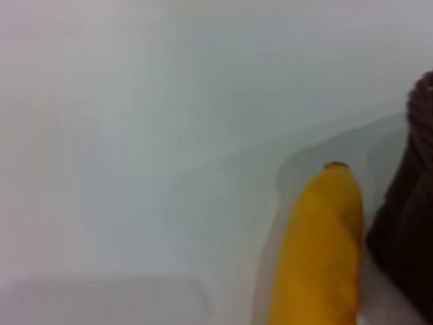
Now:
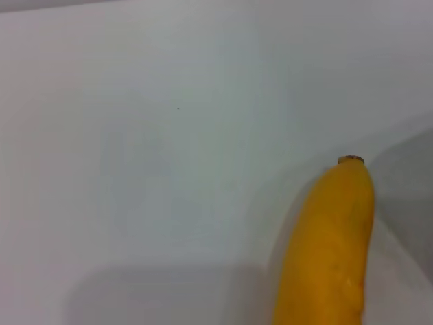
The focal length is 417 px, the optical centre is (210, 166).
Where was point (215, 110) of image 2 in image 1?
[124, 102]
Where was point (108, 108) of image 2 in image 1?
[5, 92]
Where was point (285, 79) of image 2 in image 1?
[197, 77]
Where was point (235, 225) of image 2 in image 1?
[137, 218]
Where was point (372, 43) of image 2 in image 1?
[283, 50]
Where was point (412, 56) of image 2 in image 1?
[317, 64]
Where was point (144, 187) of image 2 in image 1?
[39, 178]
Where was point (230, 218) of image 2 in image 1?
[132, 211]
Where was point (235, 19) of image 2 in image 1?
[151, 15]
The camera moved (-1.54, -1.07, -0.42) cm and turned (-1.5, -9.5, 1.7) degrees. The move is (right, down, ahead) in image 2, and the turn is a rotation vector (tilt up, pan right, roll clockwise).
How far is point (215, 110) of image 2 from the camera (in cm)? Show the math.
Same point in image 1: (124, 102)
Lens distortion: small
Corrected for the turn = (124, 102) rotated by (1.5, 9.5, -1.7) degrees = (192, 94)
Disparity in x = 192 − 215 = -23 px
Pixels from centre = 192 − 210 = -18 px
Depth = (focal length × move right − pixels from centre × move ahead) ÷ disparity = (417 × (-1.54) − (-18) × (-0.42)) ÷ (-23) = (-642.18 − 7.56) ÷ (-23) = -649.74 ÷ (-23) = 28.2 cm
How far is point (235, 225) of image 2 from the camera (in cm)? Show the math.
Same point in image 1: (137, 218)
Lens distortion: small
Corrected for the turn = (137, 218) rotated by (1.5, 9.5, -1.7) degrees = (208, 207)
Disparity in x = 208 − 235 = -27 px
Pixels from centre = 208 − 210 = -2 px
Depth = (focal length × move right − pixels from centre × move ahead) ÷ disparity = (417 × (-1.54) − (-2) × (-0.42)) ÷ (-27) = (-642.18 − 0.84) ÷ (-27) = -643.02 ÷ (-27) = 23.8 cm
